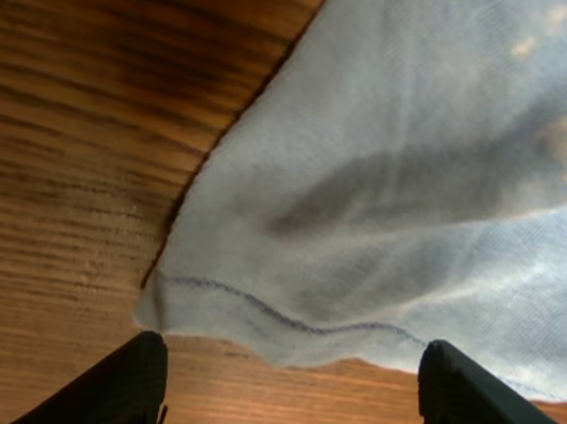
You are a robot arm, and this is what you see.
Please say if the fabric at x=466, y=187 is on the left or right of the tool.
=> Right
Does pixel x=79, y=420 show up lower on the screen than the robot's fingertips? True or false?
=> True
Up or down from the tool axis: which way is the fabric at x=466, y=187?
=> Up
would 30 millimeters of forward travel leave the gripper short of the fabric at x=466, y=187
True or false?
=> False
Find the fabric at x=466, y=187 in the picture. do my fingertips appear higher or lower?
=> Lower
